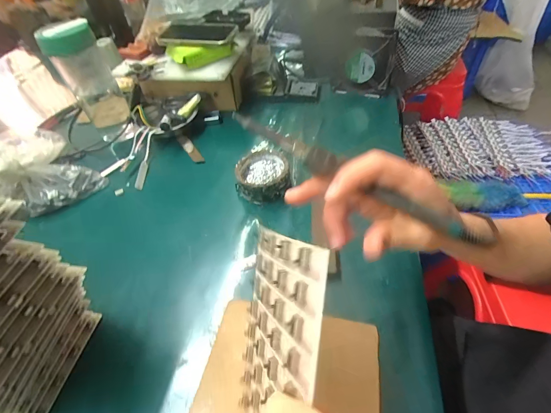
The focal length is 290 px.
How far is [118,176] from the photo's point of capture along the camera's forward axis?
0.525 metres

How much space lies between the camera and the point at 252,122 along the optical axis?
2.066 feet

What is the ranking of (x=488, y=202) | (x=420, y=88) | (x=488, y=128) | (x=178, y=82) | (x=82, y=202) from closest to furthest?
(x=82, y=202) → (x=178, y=82) → (x=488, y=202) → (x=488, y=128) → (x=420, y=88)

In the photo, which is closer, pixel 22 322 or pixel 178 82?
pixel 22 322

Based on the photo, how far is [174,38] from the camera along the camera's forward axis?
1.847ft

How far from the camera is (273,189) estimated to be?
1.421 feet

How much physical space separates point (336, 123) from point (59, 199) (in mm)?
510

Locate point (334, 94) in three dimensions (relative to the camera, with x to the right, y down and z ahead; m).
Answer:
(0.129, -0.246, 0.642)

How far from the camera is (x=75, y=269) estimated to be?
0.276 m

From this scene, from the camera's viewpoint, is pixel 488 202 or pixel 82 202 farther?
pixel 488 202

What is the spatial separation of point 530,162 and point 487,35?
1250 mm

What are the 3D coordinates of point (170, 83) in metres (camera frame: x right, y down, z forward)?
(-0.211, -0.248, 0.586)

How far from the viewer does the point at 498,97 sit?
1729 millimetres

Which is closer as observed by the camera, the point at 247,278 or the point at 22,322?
the point at 22,322

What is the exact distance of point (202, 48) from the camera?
1.796 ft

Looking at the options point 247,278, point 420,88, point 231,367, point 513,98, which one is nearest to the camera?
point 231,367

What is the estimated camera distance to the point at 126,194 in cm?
50.2

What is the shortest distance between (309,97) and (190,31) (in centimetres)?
26.4

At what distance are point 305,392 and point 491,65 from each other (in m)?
2.181

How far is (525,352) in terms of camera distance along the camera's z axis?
1.119ft

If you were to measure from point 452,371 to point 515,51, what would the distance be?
199.1 cm

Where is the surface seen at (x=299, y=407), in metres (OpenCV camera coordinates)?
(0.013, 0.106, 0.154)

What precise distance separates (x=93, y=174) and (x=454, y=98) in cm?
133.4
